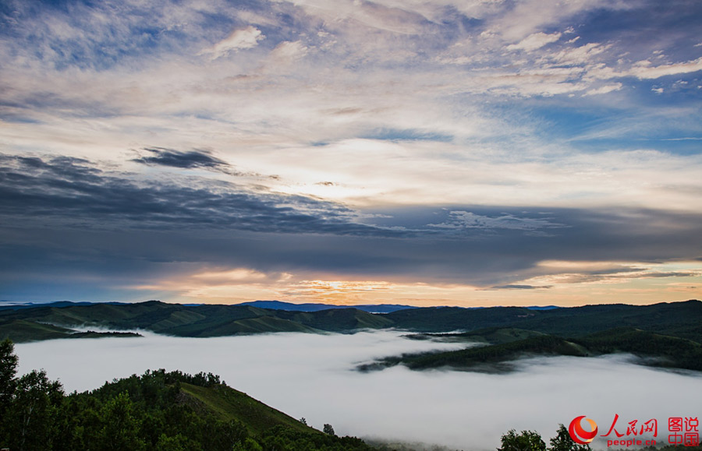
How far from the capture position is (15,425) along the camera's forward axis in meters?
60.5

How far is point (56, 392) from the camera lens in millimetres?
70375

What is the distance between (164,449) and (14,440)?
2009 centimetres

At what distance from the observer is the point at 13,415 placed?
6078 centimetres

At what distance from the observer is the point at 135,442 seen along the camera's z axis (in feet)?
225

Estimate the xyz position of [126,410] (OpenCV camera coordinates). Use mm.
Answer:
(-36119, 29775, 73188)

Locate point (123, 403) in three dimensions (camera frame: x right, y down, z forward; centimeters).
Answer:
(-3750, 2933, 7494)

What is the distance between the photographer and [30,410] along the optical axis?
203 feet

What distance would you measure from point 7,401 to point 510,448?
70991 mm

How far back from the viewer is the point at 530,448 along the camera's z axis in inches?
2611

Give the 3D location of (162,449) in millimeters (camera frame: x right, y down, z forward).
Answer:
(-29641, 35225, 71500)

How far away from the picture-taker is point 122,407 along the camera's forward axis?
73000 millimetres

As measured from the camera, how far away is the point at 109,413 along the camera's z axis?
75.6 meters

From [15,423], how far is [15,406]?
2724 mm

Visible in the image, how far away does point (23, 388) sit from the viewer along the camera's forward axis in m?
63.2
